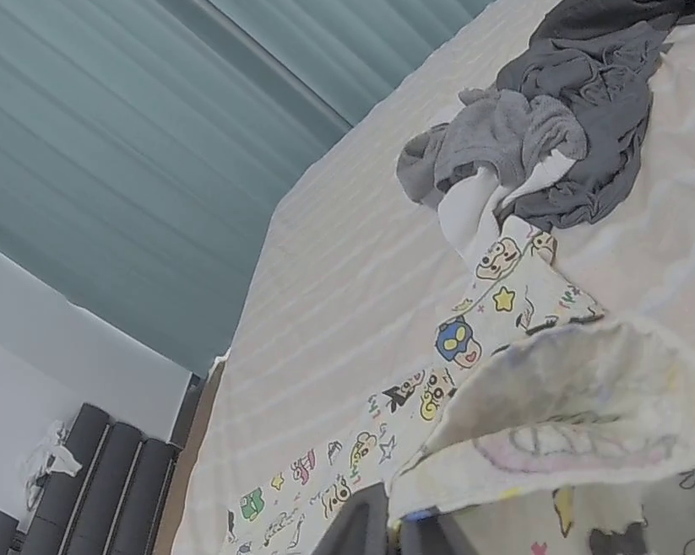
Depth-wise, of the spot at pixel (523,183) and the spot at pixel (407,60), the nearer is the spot at pixel (523,183).
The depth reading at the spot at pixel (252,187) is 5.7 feet.
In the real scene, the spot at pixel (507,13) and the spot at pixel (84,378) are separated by 7.6 feet, point to point.
